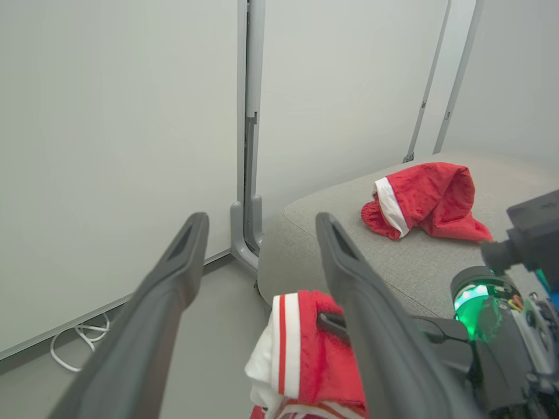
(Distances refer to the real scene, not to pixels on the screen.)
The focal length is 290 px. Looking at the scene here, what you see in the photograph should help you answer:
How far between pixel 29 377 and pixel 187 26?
82.7cm

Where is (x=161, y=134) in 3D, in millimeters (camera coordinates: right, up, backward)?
(-263, 167, -616)

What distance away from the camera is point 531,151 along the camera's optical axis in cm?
112.9

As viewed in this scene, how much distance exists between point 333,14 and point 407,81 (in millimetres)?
611

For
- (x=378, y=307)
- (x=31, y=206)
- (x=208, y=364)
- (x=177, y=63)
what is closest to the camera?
(x=378, y=307)

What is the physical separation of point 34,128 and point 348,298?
607 mm

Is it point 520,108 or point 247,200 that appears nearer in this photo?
point 247,200

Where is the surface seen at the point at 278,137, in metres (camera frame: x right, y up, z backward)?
(-0.004, 0.222, -0.861)

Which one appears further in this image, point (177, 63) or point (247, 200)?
point (247, 200)

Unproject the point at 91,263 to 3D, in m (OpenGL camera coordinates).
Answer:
(-0.421, -0.123, -0.620)

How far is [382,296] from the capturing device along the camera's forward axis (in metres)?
0.06

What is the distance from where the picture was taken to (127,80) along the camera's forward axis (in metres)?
0.53

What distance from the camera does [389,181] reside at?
49.5cm

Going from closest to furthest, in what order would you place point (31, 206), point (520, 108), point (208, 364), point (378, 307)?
point (378, 307)
point (31, 206)
point (208, 364)
point (520, 108)

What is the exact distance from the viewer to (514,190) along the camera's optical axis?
712 millimetres

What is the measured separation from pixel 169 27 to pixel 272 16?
27.3 centimetres

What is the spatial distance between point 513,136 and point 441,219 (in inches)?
40.20

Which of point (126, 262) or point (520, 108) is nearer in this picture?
point (126, 262)

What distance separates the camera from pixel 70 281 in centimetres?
60.2

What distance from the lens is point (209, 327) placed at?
2.427ft

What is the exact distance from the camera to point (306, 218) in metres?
0.59

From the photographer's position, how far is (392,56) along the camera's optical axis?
109.3cm

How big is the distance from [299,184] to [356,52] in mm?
488
